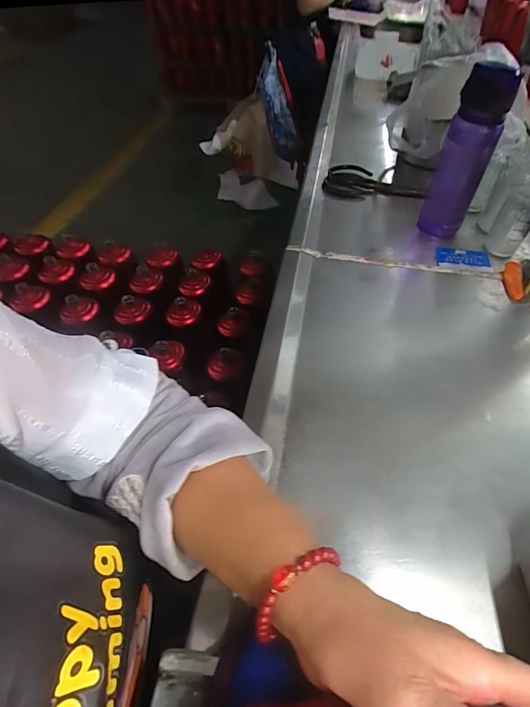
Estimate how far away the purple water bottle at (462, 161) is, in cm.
55.0
